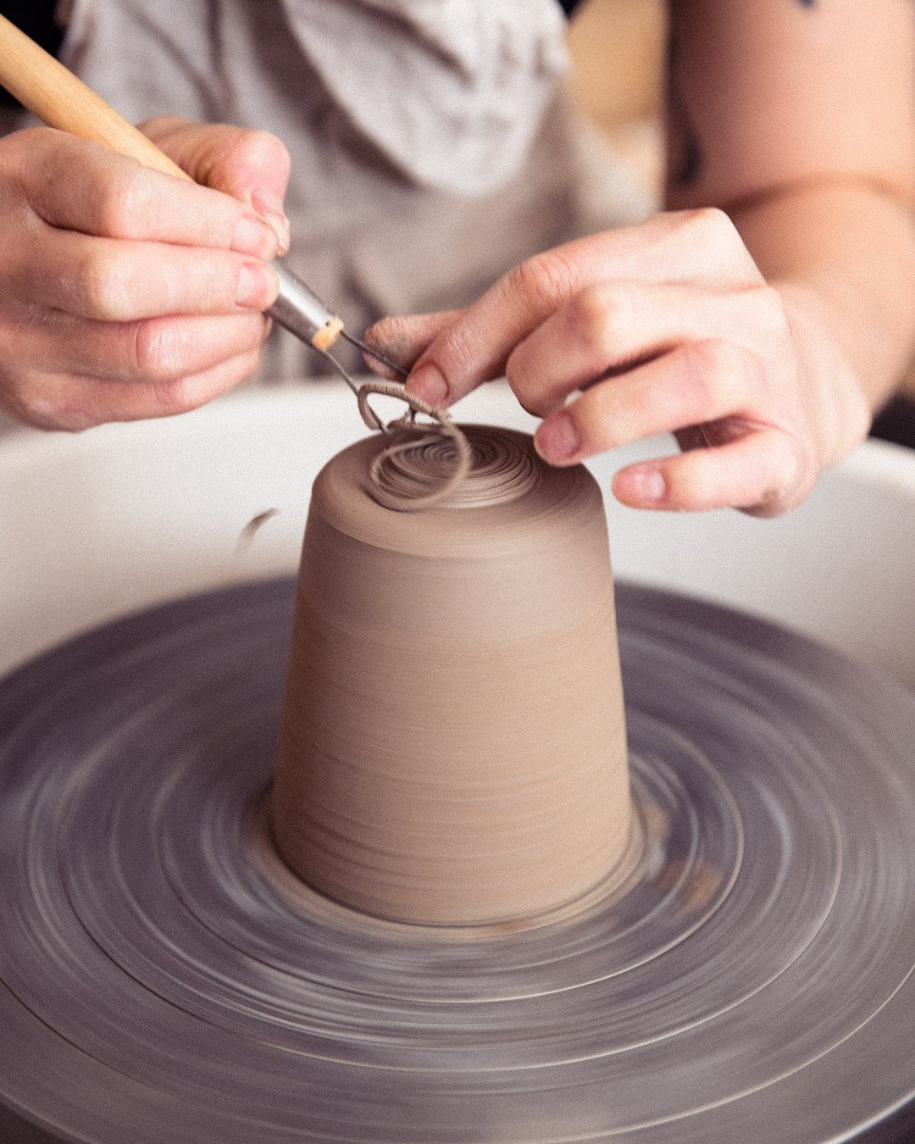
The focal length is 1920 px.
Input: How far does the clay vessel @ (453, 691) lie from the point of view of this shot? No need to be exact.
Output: ~43 cm
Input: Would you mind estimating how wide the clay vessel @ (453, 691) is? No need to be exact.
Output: ~8 cm
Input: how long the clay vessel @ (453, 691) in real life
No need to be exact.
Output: ~12 cm
